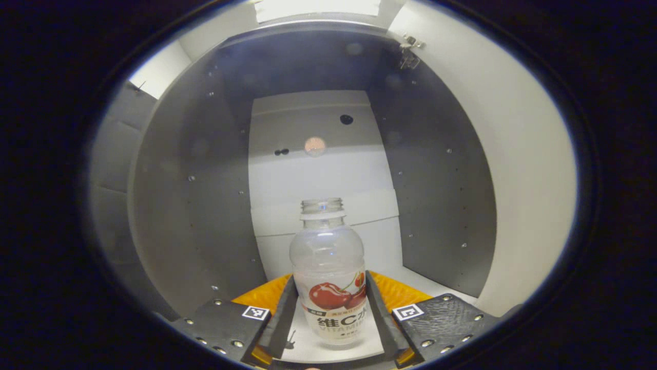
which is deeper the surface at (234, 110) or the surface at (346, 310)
surface at (234, 110)
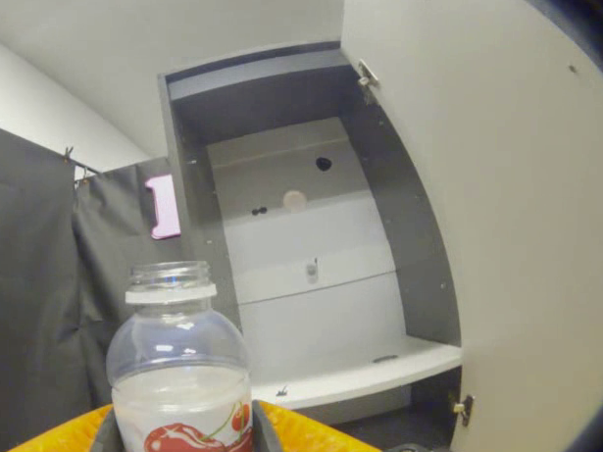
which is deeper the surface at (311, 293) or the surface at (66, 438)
surface at (311, 293)
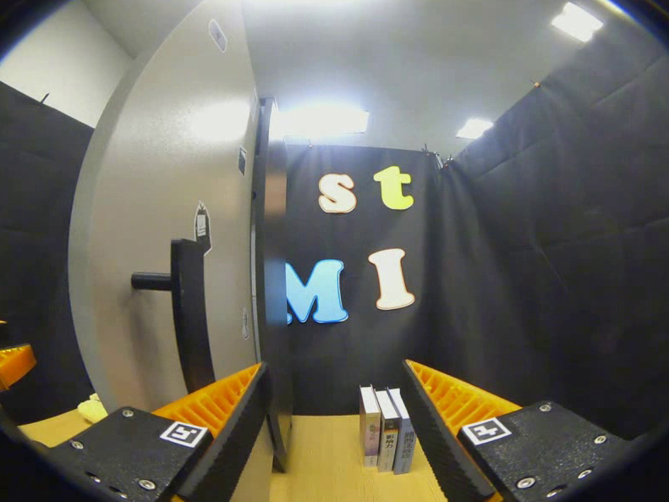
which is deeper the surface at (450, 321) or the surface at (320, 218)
surface at (320, 218)
